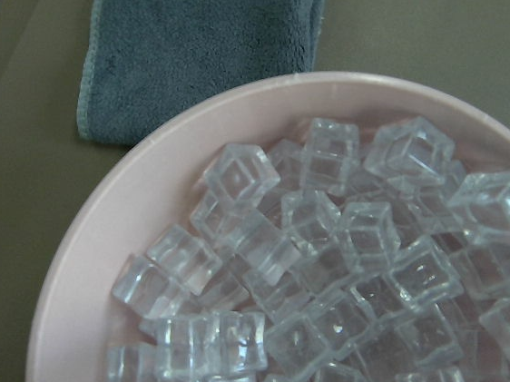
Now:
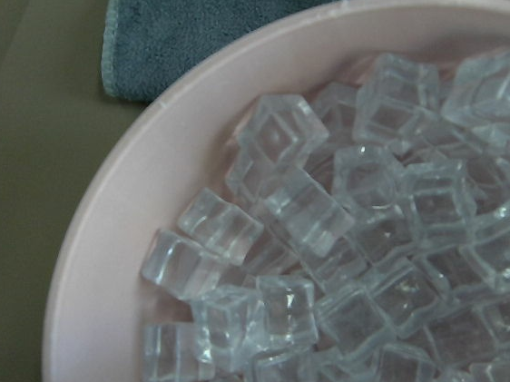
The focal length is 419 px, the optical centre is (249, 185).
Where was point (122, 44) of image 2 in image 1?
[97, 94]
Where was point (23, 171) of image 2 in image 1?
[1, 205]
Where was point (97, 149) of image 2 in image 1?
[71, 186]
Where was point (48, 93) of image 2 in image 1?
[28, 134]
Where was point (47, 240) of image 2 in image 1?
[20, 270]
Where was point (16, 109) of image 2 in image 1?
out of view
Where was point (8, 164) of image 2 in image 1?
out of view
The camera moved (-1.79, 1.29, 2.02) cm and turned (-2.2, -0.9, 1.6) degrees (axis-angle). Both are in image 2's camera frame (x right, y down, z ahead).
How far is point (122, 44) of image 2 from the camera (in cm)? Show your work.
Match in image 1: (97, 94)
Lens distortion: small
With the camera's turn undone = (97, 94) rotated by (2.2, 0.9, -1.6) degrees = (100, 82)
Disparity in y = 82 - 44 = 38 px
Pixels from centre = 82 - 185 = -103 px
Depth = (focal length · move down - pixels from centre · move ahead) / disparity = (419 · 1.29 - (-103) · 2.02) / 38 = (540.51 - (-208.06)) / 38 = 748.57 / 38 = 19.7 cm
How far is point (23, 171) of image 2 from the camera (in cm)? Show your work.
Match in image 1: (1, 205)
Lens distortion: small
With the camera's turn undone = (1, 205) rotated by (2.2, 0.9, -1.6) degrees = (11, 196)
Disparity in y = 196 - 171 = 25 px
Pixels from centre = 196 - 185 = 11 px
Depth = (focal length · move down - pixels from centre · move ahead) / disparity = (419 · 1.29 - 11 · 2.02) / 25 = (540.51 - 22.22) / 25 = 518.29 / 25 = 20.7 cm
